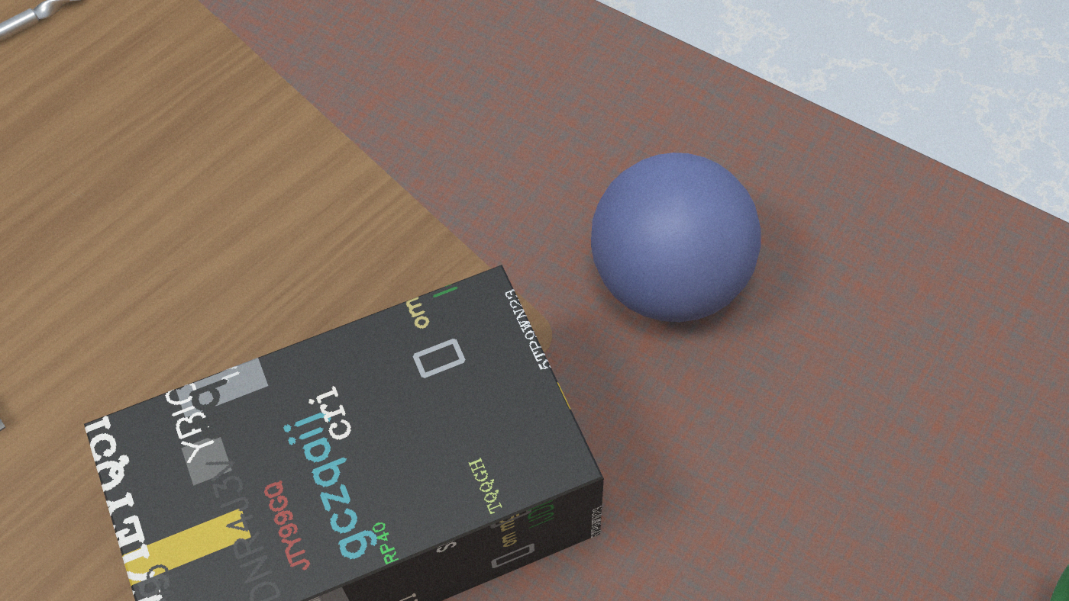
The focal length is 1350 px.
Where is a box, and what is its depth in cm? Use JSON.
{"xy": [356, 462], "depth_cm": 46.2}
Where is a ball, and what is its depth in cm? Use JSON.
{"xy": [676, 237], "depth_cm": 50.1}
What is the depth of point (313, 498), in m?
0.46
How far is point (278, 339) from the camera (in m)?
0.55
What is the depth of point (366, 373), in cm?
47.8
